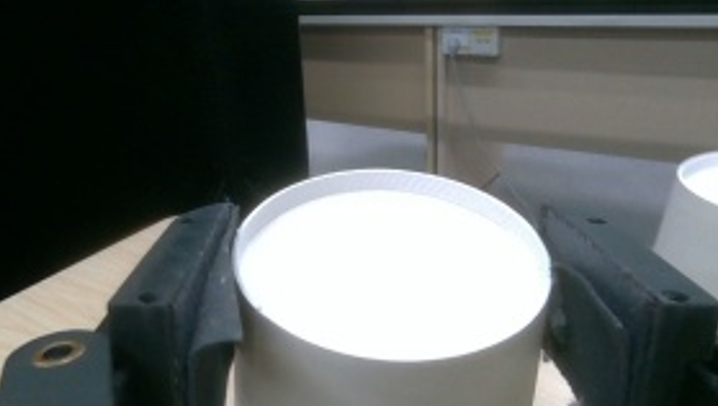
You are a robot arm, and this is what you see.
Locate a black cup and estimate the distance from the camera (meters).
no black cup visible
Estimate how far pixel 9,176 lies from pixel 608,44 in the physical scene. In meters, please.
1.45 m
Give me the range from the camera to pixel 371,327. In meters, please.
0.08 m
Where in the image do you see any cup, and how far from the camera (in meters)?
389,332, 0.08 m
